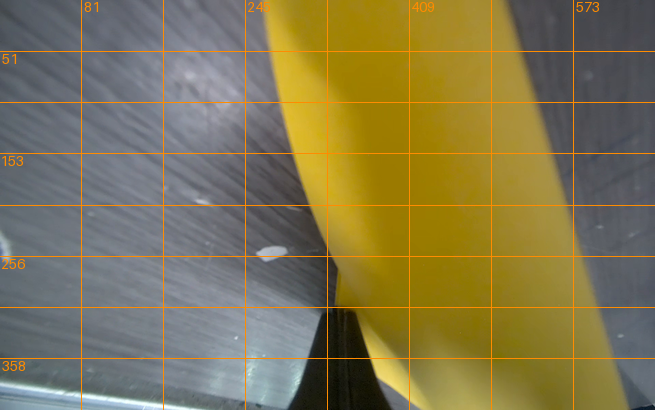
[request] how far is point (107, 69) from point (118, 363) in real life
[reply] 12.4cm
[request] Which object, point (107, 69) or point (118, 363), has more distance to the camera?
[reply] point (118, 363)
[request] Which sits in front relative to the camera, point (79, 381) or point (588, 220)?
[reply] point (588, 220)
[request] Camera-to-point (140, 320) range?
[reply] 8.6cm
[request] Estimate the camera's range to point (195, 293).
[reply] 8.0cm
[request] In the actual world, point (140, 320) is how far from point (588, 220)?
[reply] 16.6cm
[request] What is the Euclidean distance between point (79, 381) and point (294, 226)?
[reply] 13.9cm
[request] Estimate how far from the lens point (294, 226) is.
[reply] 6.7cm
